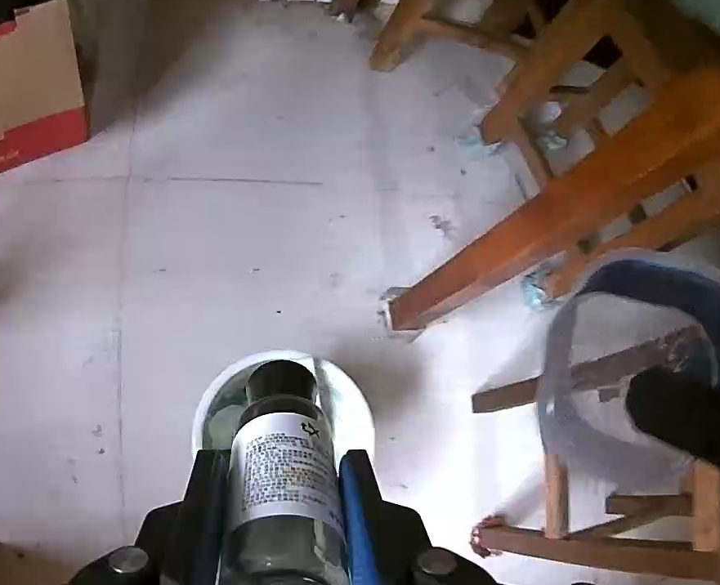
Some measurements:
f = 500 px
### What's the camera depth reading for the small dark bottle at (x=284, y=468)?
About 10.2 centimetres.

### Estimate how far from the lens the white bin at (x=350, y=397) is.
About 51.3 centimetres.

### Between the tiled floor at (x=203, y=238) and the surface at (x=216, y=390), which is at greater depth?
The tiled floor at (x=203, y=238).

